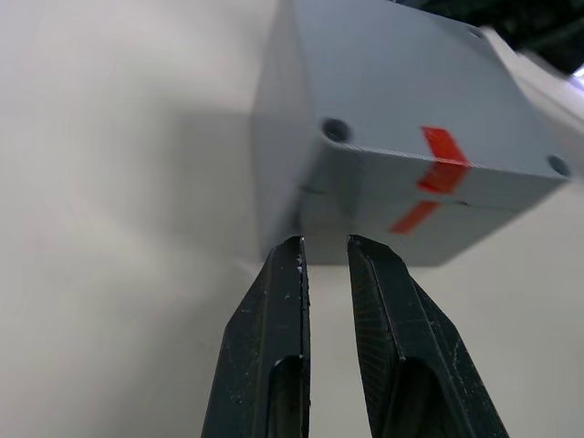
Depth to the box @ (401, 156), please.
Around 8.3 centimetres
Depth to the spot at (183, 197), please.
Around 13.1 centimetres
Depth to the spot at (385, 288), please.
Around 6.9 centimetres
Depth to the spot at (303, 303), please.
Around 6.7 centimetres
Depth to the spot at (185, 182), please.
Around 13.5 centimetres
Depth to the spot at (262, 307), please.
Around 6.8 centimetres
